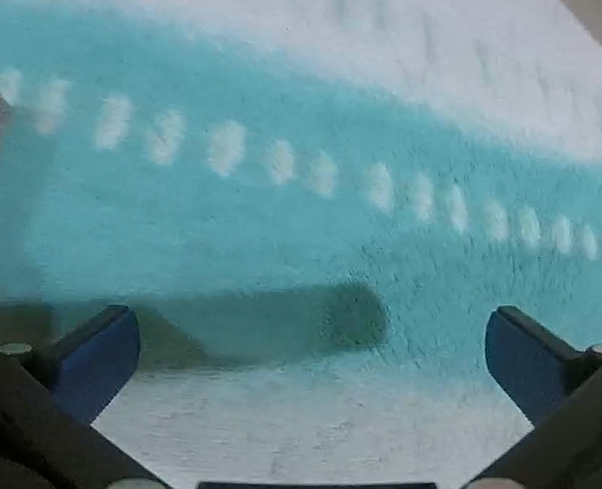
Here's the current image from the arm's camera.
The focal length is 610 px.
Give me the range from the camera to the point at [374, 27]. Roughly is fine.
0.25 meters.
the depth at the point at [578, 0]? Roughly is fine.
0.33 meters.
What's the distance to the point at [577, 269] from the camera position? Roughly is fine.
0.25 meters.
Estimate the distance that separates the point at [540, 129] and the point at [294, 3]. Roughly is fine.
0.13 meters.
Please determine how far apart the point at [490, 133] and the point at [578, 0] are. Roughly is fine.
0.15 meters.
Is the point at [167, 239] or the point at [490, 133] the nearer one?
The point at [167, 239].
